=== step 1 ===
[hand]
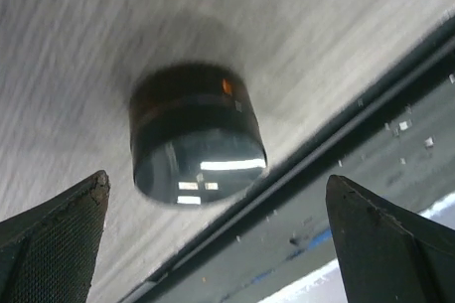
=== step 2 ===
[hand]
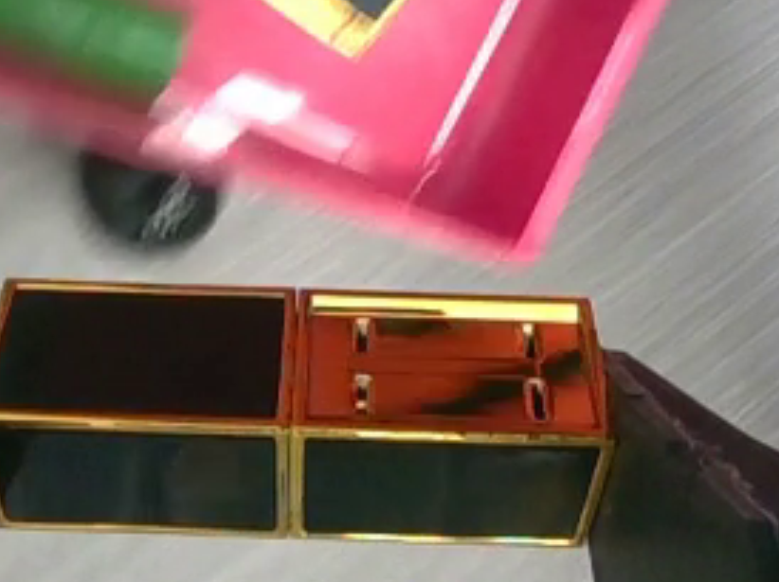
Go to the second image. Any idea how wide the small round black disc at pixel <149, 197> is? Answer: Something like 0.6 in.
